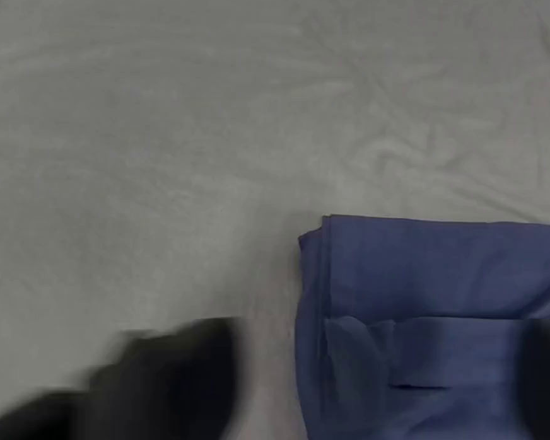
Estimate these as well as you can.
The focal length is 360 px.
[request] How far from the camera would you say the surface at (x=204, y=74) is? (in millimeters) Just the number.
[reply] 331
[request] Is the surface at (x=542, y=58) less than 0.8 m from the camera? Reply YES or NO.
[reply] YES
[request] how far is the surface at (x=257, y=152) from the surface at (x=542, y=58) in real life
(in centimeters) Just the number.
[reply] 48.2
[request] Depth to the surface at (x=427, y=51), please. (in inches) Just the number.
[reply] 14.8
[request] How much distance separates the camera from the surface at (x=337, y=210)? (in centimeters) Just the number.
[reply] 25.3
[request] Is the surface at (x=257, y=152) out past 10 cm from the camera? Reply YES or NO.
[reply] YES
